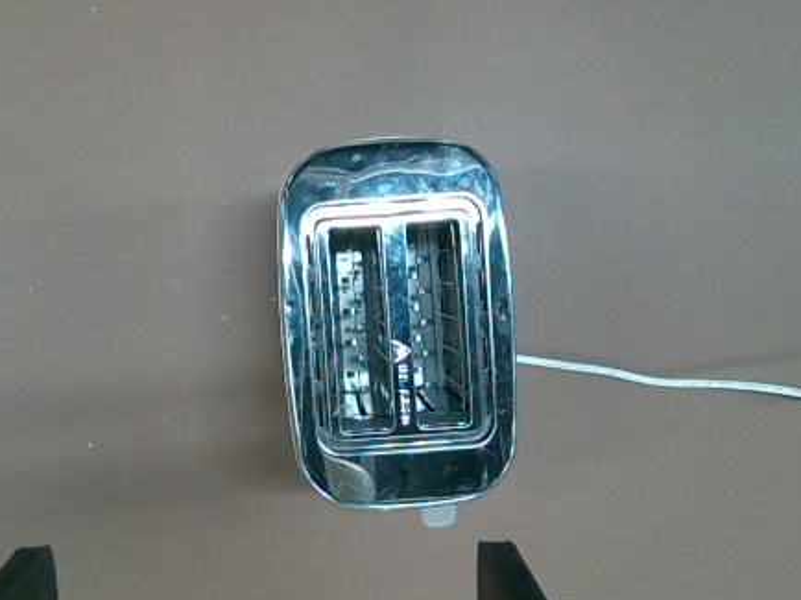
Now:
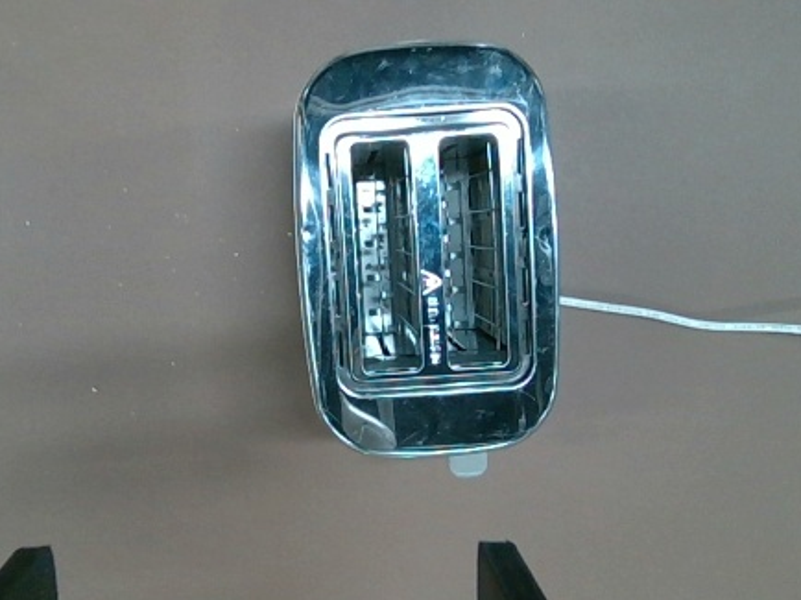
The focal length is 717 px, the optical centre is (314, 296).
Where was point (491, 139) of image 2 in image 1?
[454, 222]
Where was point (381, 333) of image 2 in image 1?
[358, 391]
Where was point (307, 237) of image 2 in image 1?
[289, 311]
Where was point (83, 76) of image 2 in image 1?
[85, 155]
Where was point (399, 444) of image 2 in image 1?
[375, 497]
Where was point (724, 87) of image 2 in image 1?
[667, 166]
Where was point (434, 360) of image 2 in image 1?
[405, 421]
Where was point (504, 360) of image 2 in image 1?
[468, 421]
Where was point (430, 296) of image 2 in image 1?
[401, 364]
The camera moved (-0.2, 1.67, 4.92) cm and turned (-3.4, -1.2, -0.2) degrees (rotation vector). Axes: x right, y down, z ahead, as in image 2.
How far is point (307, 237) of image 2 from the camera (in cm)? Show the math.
Match in image 1: (289, 311)
Lens distortion: small
With the camera's turn undone = (289, 311) rotated by (3.4, 1.2, 0.2) degrees = (304, 268)
Disparity in y = 268 - 237 = 31 px
Pixels from centre = 268 - 296 = -28 px
Depth = (focal length * move down - pixels from centre * move ahead) / disparity = (717 * 1.67 - (-28) * 4.92) / 31 = (1197.39 - (-137.76)) / 31 = 1335.15 / 31 = 43.1 cm
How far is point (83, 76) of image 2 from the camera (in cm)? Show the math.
Match in image 1: (85, 155)
Lens distortion: small
With the camera's turn undone = (85, 155) rotated by (3.4, 1.2, 0.2) degrees = (99, 111)
Disparity in y = 111 - 76 = 35 px
Pixels from centre = 111 - 296 = -185 px
Depth = (focal length * move down - pixels from centre * move ahead) / disparity = (717 * 1.67 - (-185) * 4.92) / 35 = (1197.39 - (-910.2)) / 35 = 2107.59 / 35 = 60.2 cm
